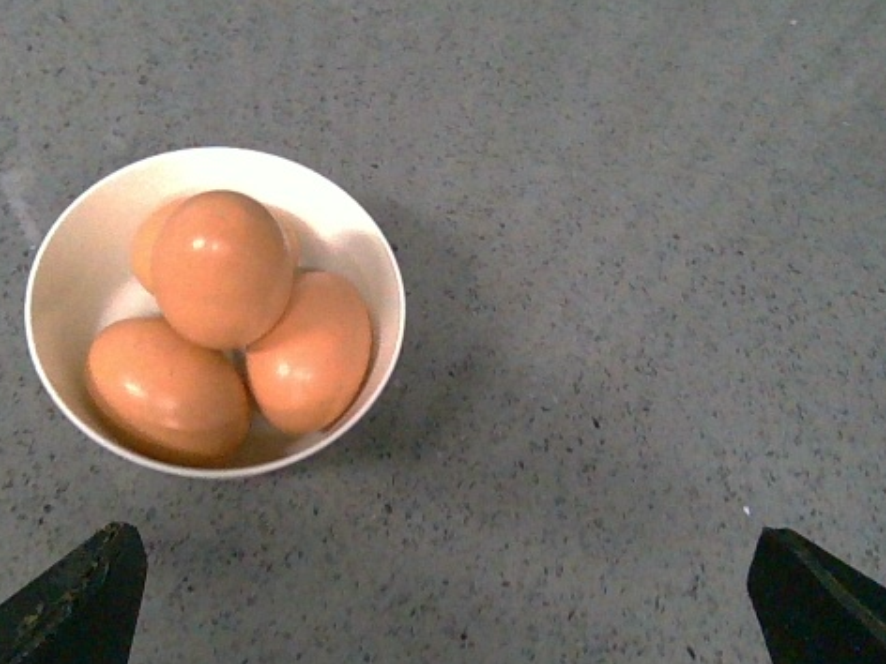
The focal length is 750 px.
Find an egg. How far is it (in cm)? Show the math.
Position in the image: (308, 366)
Edges: (268, 420), (358, 292)
Size in pixels = √((358 - 268)² + (420 - 292)²) = 156 px
Real size ≈ 5.2 cm
Depth = focal length × real size / size in pixels = 750 × 5.2 / 156 = 25.0 cm
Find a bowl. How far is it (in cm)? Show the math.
Position in the image: (83, 287)
Edges: (25, 312), (404, 312)
Size in pixels = 404 - 25 = 379 px
Real size ≈ 11.7 cm
Depth = focal length × real size / size in pixels = 750 × 11.7 / 379 = 23.2 cm
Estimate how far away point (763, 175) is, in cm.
35.7
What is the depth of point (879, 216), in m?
0.357
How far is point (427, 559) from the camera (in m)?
0.257
